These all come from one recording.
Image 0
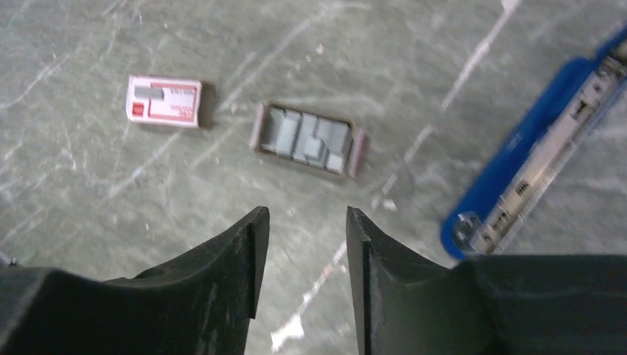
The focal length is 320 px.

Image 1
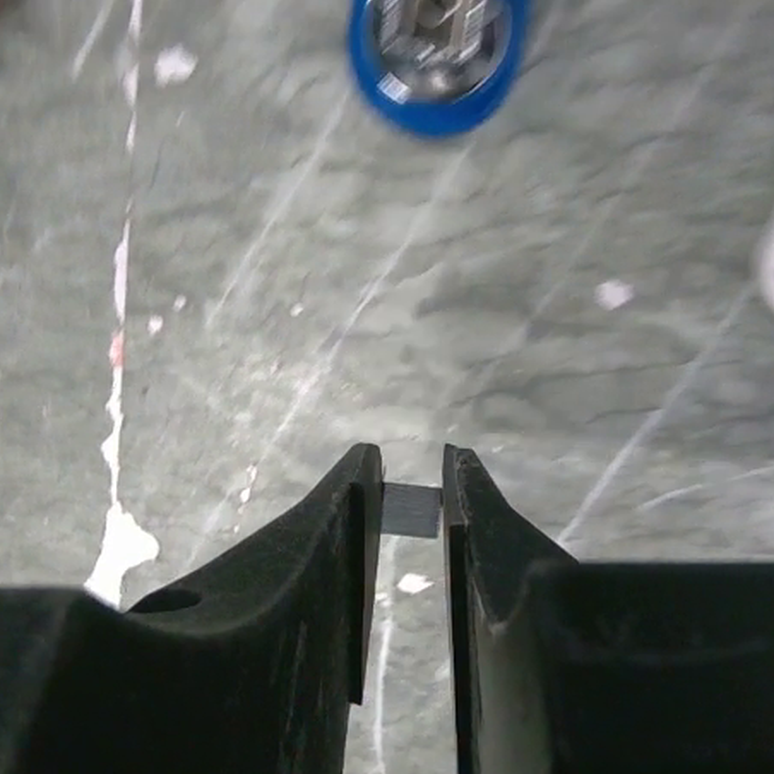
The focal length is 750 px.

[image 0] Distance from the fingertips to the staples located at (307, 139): 10.1 cm.
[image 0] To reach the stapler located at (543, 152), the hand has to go right.
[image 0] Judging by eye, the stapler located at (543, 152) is 19.1 cm from the camera.
